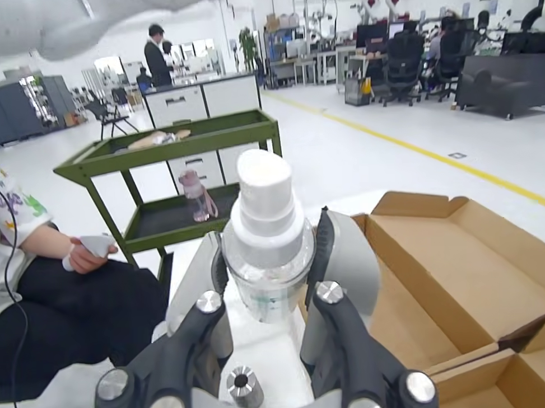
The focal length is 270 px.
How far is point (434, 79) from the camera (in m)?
3.692
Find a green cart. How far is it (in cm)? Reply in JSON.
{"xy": [175, 151], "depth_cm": 84.0}
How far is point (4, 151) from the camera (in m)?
4.588
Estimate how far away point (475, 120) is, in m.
2.824
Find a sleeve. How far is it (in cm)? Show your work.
Position in the image: (244, 388)
Edges: (230, 396), (258, 382)
Size in pixels = √((258 - 230)² + (396 - 382)²) = 31 px
Physical size ≈ 3.7 cm
Depth = focal length · physical size / size in pixels = 270 · 3.7 / 31 = 32.2 cm
